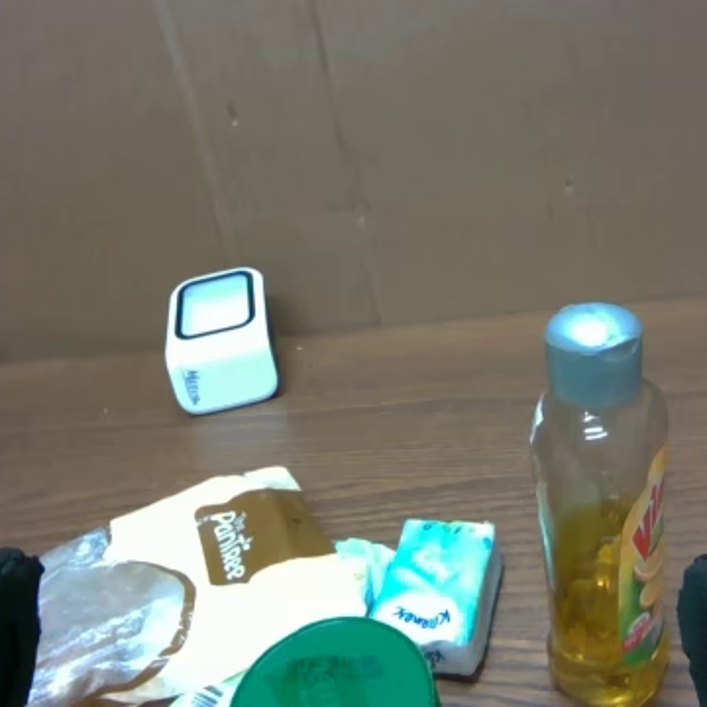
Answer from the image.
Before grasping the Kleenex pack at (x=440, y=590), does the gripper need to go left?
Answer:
no
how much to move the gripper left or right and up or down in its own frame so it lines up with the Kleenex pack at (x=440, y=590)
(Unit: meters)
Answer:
0.029 meters to the right; 0.150 meters down
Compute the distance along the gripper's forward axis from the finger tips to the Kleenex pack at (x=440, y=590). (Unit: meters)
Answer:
0.148 meters
